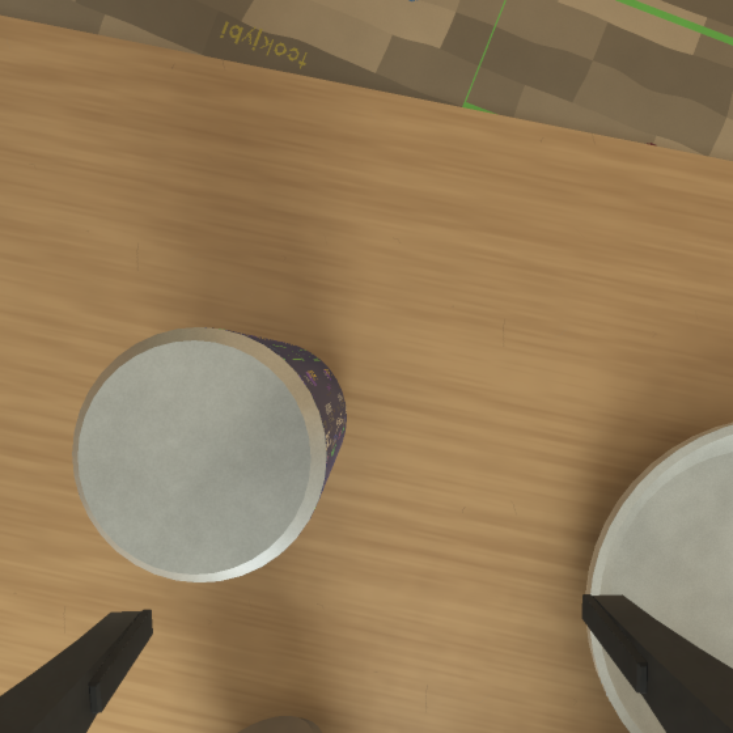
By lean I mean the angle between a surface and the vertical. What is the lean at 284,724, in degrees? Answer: 0
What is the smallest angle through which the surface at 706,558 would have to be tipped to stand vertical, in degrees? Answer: 90
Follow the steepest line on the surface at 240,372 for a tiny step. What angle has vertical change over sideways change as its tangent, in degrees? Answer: 0
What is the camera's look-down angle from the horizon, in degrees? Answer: 89
